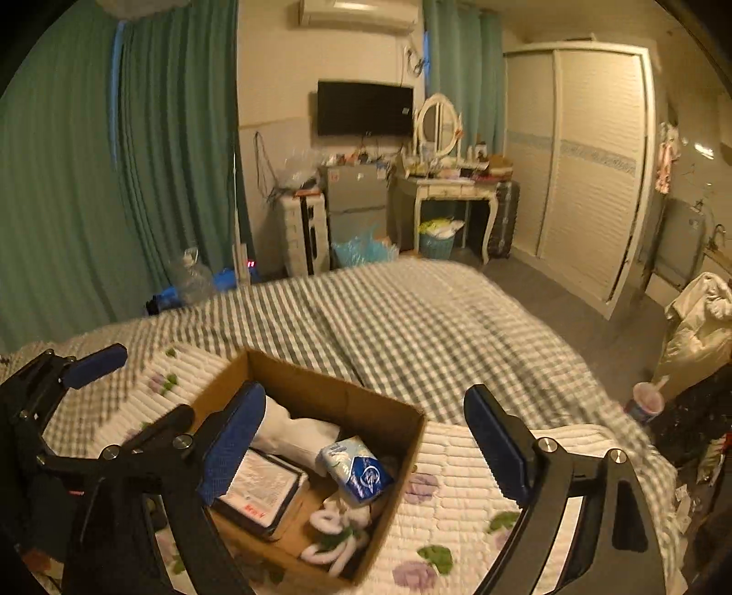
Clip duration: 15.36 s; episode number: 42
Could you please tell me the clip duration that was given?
It's 15.36 s.
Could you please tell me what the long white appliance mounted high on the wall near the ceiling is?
It's an air conditioner.
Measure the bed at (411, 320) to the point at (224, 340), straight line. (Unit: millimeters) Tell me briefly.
The straight-line distance between the bed at (411, 320) and the point at (224, 340) is 333 mm.
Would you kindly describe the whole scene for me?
This is a bedroom seen from above a bed with checked and floral bedding, where an open box holds a few small items. Across the room are a small fridge, a dressing table with a mirror, and a dark screen on the wall. Teal curtains hang at the left and back, and a pale wardrobe with sliding doors stands on the right.
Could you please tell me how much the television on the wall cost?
Sorry, the photo can't show its price.
